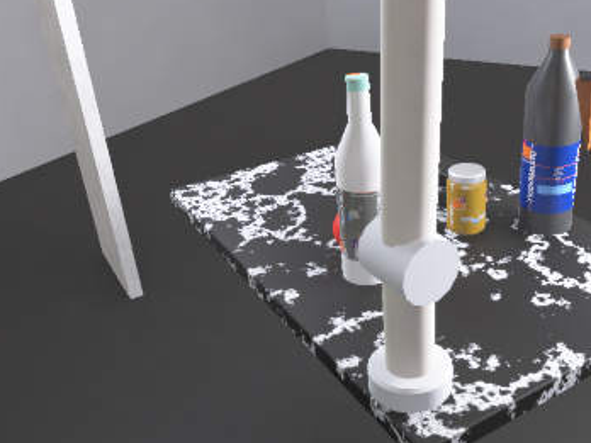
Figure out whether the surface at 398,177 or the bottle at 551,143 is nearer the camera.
The surface at 398,177
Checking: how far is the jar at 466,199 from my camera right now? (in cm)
Around 103.4 centimetres
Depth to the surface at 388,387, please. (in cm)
Around 72.1 centimetres
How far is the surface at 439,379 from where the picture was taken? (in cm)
Around 71.9 centimetres
